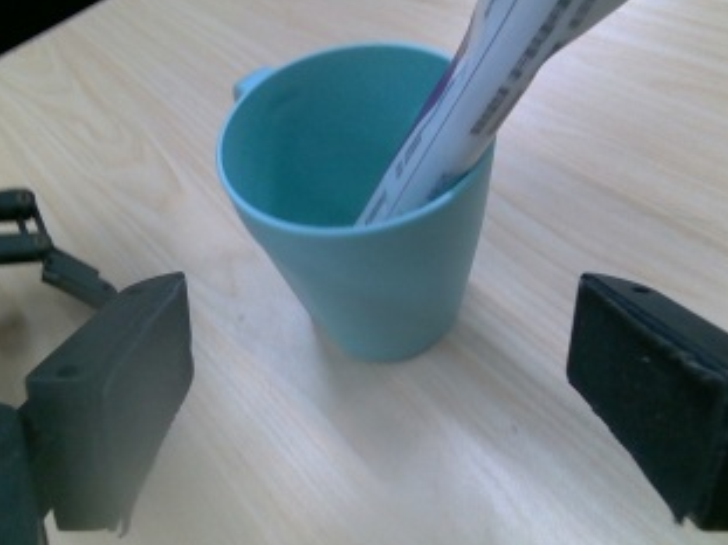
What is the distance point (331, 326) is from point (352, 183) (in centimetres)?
6.7

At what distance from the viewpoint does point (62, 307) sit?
0.847 feet

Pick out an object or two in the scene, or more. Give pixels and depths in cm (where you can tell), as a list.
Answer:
- tube (495, 83): 10.7 cm
- mug (356, 223)

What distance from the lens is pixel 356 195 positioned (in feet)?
0.758

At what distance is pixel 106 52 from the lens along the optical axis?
1.331 feet

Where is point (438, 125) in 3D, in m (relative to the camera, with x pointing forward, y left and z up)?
(0.126, -0.018, 0.036)

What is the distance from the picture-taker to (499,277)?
234mm

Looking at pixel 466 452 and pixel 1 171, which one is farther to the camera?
pixel 1 171

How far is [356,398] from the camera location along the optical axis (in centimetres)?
20.8

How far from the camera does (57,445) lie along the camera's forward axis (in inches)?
2.47

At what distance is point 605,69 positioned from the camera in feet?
1.007

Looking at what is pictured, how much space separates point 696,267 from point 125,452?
0.235 m

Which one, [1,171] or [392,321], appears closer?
[392,321]

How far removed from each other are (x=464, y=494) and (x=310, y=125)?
0.490 ft

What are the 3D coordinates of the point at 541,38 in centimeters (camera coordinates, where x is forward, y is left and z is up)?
(9.7, -3.3, 4.4)

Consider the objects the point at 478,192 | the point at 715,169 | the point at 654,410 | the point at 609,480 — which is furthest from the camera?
the point at 715,169

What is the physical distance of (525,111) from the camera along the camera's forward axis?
0.970 ft

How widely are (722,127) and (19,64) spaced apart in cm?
51.4
